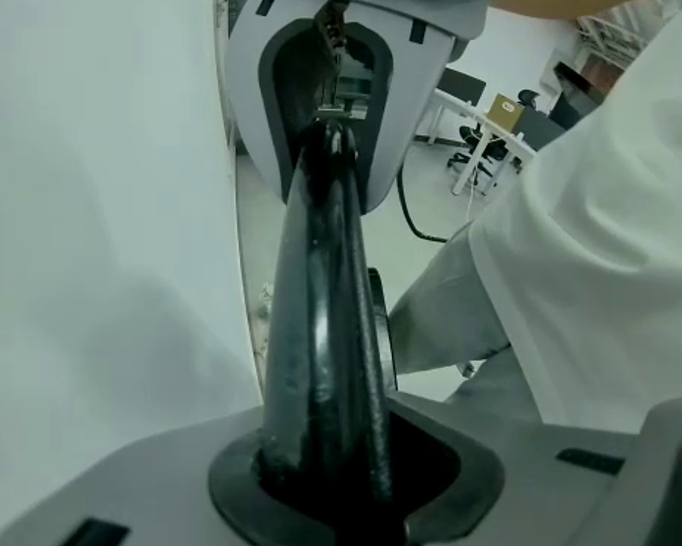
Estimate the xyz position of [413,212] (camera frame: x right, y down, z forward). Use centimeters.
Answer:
(58.9, -50.1, 174.8)

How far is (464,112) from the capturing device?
1.651 metres

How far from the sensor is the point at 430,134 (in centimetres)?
277.4

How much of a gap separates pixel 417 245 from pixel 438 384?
0.940 m

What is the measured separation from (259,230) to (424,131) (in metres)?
2.779

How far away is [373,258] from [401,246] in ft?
0.798

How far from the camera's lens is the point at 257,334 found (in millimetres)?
1029

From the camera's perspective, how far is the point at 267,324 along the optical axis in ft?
3.506

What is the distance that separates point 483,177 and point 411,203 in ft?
4.661

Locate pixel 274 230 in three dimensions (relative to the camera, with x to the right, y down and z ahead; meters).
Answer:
(-0.445, -0.289, 1.460)

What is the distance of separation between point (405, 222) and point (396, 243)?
0.254 m

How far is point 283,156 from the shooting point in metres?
0.098

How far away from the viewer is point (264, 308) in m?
1.117

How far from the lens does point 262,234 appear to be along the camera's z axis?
1429 millimetres

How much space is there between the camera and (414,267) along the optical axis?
1403mm

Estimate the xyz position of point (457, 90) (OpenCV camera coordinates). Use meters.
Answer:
(1.067, -1.732, 1.608)

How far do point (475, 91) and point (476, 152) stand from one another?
0.557 m

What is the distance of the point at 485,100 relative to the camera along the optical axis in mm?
1474

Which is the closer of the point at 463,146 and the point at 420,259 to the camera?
the point at 420,259
